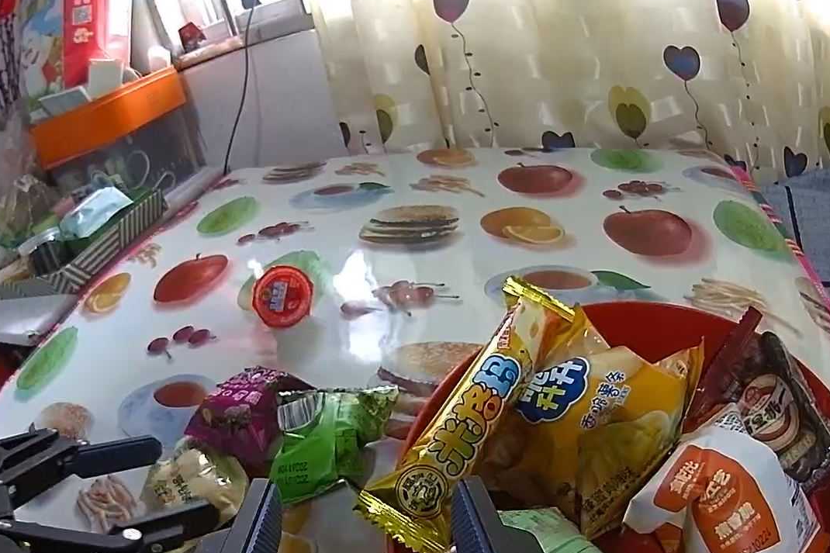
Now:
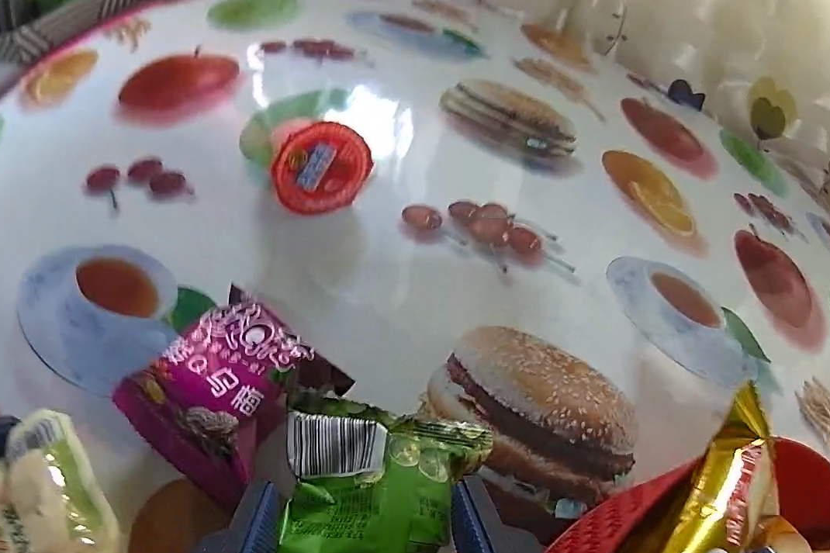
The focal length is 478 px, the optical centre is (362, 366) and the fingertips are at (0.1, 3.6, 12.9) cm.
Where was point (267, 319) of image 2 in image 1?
[262, 369]
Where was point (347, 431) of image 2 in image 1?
[305, 402]
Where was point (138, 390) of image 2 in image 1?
[196, 421]
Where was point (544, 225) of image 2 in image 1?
[435, 280]
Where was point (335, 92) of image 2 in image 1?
[291, 255]
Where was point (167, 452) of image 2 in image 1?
[219, 446]
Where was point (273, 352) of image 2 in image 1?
[265, 377]
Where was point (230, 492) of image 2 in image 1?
[253, 452]
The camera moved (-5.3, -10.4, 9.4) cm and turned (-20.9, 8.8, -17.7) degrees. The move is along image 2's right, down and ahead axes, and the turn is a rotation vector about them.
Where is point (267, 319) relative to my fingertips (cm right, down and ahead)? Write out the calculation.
Match in image 1: (262, 369)
Lens distortion: small
Corrected for the turn = (262, 369) rotated by (20.9, -8.8, 17.7) degrees = (204, 137)
Parallax in y = 137 − 319 = -182 px
Pixels from centre = 137 − 366 = -229 px
Depth = (focal length × move down − pixels from centre × move ahead) / parallax = (478 × (-10.4) − (-229) × 9.4) / (-182) = (-4971.2 − (-2152.6)) / (-182) = -2818.6 / (-182) = 15.5 cm
Right of the camera = (x − centre x) × depth / focal length = (267 − 362) × 15.5 / 478 = -3.1 cm
Down from the camera = (y − centre y) × depth / focal length = (319 − 366) × 15.5 / 478 = -1.5 cm
Offset = (right, down, depth) − fingertips = (-3.1, -1.5, 15.5) − (0.1, 3.6, 12.9) = (-3.2, -5.1, 2.6) cm
If I closed now, would that point be between the fingertips? no
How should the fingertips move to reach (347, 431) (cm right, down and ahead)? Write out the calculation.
Match in image 1: (305, 402)
Lens distortion: small
Corrected for the turn = (305, 402) rotated by (20.9, -8.8, 17.7) degrees = (244, 191)
Parallax in y = 191 − 431 = -240 px
Pixels from centre = 191 − 366 = -175 px
Depth = (focal length × move down − pixels from centre × move ahead) / parallax = (478 × (-10.4) − (-175) × 9.4) / (-240) = (-4971.2 − (-1645)) / (-240) = -3326.2 / (-240) = 13.9 cm
Right of the camera = (x − centre x) × depth / focal length = (347 − 362) × 13.9 / 478 = -0.4 cm
Down from the camera = (y − centre y) × depth / focal length = (431 − 366) × 13.9 / 478 = 1.9 cm
Offset = (right, down, depth) − fingertips = (-0.4, 1.9, 13.9) − (0.1, 3.6, 12.9) = (-0.5, -1.7, 1.0) cm
If I closed now, would that point be between the fingertips? maybe
